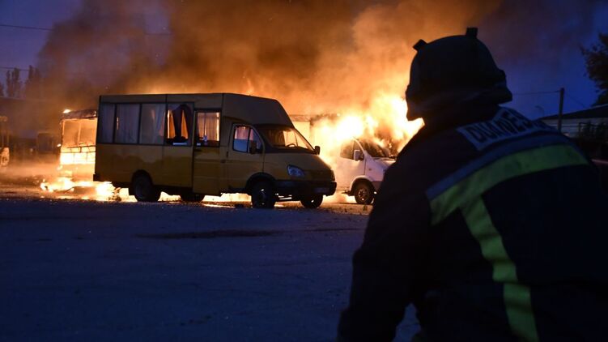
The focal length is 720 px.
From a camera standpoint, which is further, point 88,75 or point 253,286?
point 88,75

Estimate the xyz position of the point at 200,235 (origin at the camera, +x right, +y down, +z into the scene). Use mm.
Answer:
(-1467, 911, 10141)

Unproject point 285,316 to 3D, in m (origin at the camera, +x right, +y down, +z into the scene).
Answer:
(-0.15, 1.14, 5.61)

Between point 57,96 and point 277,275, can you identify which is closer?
point 277,275

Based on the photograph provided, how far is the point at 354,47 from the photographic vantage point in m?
25.3

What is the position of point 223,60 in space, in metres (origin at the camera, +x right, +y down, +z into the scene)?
(-3.19, -4.36, 28.23)

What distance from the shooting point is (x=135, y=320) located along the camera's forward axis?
5.31m

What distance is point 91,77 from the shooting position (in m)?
35.3

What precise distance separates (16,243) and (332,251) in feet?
12.7

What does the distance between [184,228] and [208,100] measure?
6.73 m

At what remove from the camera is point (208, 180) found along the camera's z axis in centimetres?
1694

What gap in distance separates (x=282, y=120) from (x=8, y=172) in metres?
23.9

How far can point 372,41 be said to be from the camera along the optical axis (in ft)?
81.7

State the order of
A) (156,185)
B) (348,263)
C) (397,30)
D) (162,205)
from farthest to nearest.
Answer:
(397,30), (156,185), (162,205), (348,263)

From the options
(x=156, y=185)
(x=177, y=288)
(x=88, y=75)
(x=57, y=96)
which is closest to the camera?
(x=177, y=288)

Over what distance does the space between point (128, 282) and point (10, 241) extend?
294cm

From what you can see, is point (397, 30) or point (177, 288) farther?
point (397, 30)

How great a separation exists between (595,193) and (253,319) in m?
4.03

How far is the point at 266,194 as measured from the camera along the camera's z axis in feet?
52.5

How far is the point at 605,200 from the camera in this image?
1768 mm

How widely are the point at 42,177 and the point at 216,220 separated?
2233cm

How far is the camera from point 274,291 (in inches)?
256

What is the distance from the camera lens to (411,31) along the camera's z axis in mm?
24781
